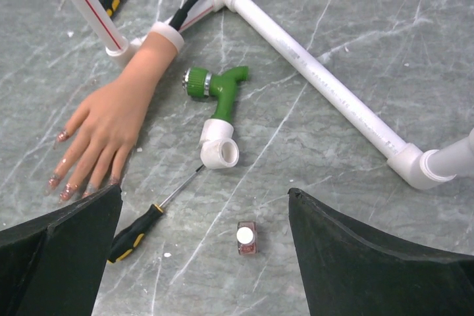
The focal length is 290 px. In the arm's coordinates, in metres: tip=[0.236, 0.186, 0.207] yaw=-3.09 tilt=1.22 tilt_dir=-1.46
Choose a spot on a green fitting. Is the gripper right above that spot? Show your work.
Green fitting: at (203, 83)
Where the gripper would land: (237, 226)
Error right in the image: about -0.039 m
Error up in the image: about 0.181 m
Image right, in the arm's axes = (cos(yaw), sin(yaw)) = (cos(-3.09), sin(-3.09)) = (-0.999, -0.052)
Image up, in the arm's axes = (-sin(yaw), cos(yaw)) = (0.052, -0.999)
Move = error right * image right + error up * image up = -0.039 * (-0.999, -0.052) + 0.181 * (0.052, -0.999) = (0.048, -0.179) m
New position = tip + move = (0.236, 0.186) + (0.048, -0.179) = (0.284, 0.007) m
Distance to move = sqrt(0.048^2 + (-0.179)^2) = 0.185 m
Lined up (within 0.02 m)? 0.185 >= 0.02, so no
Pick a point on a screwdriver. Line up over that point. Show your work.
Screwdriver: at (128, 239)
Where the gripper would land: (237, 226)
Error right in the image: about -0.128 m
Error up in the image: about -0.011 m
Image right, in the arm's axes = (cos(yaw), sin(yaw)) = (cos(-3.09), sin(-3.09)) = (-0.999, -0.052)
Image up, in the arm's axes = (-sin(yaw), cos(yaw)) = (0.052, -0.999)
Move = error right * image right + error up * image up = -0.128 * (-0.999, -0.052) + (-0.011) * (0.052, -0.999) = (0.127, 0.018) m
New position = tip + move = (0.236, 0.186) + (0.127, 0.018) = (0.363, 0.204) m
Distance to move = sqrt(0.127^2 + 0.018^2) = 0.128 m
Lined up before the move (within 0.02 m)? 0.128 >= 0.02, so no
